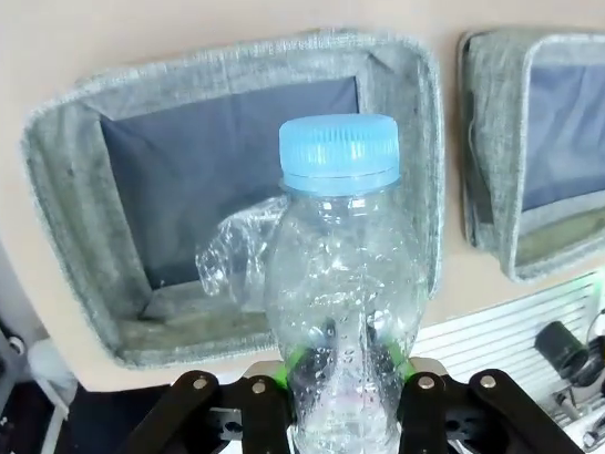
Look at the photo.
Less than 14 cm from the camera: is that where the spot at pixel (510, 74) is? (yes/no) no
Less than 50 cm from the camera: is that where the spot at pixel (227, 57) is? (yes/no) yes
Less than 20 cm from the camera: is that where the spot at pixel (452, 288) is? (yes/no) no
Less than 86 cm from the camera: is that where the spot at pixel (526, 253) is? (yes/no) yes
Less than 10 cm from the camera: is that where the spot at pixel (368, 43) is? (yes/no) no
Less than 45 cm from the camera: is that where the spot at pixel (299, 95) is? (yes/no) yes
